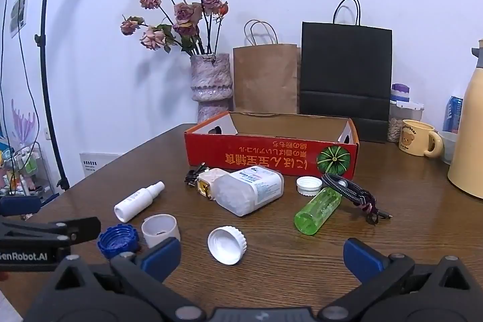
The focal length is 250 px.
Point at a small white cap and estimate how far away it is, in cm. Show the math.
Location: (228, 245)
Opposite edges: (213, 230), (240, 258)
Apparent span = sqrt((240 - 213)^2 + (258 - 230)^2) = 39 px
True span ≈ 4.2 cm
Distance from the camera = focal length * true span / apparent span = 250 * 4.2 / 39 = 26.9 cm
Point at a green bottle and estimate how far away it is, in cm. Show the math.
Location: (315, 213)
Opposite edges: (308, 202), (327, 218)
Apparent span = sqrt((327 - 308)^2 + (218 - 202)^2) = 25 px
True span ≈ 3.2 cm
Distance from the camera = focal length * true span / apparent span = 250 * 3.2 / 25 = 32.0 cm
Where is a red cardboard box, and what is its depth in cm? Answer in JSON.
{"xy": [296, 145], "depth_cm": 42.5}
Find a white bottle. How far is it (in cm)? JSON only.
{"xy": [136, 202], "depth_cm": 33.1}
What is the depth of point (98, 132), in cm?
105.0
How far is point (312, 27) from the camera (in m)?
0.58
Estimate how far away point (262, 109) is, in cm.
74.9
